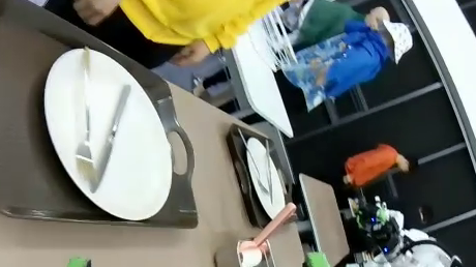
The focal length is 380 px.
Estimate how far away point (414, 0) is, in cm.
359.9
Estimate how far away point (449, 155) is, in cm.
351.3
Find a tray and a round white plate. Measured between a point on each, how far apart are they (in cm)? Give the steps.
Tray: at (26, 183), depth ~ 38.0 cm
Round white plate: at (132, 191), depth ~ 51.9 cm
Gap in the image plane ~ 9.9 cm
Depth gap = 51.9 - 38.0 = 13.9 cm
Straight-line distance = sqrt(gap in the image plane**2 + depth gap**2) = sqrt(9.9**2 + 13.9**2) = 17.1 cm
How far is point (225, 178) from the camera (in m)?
0.854
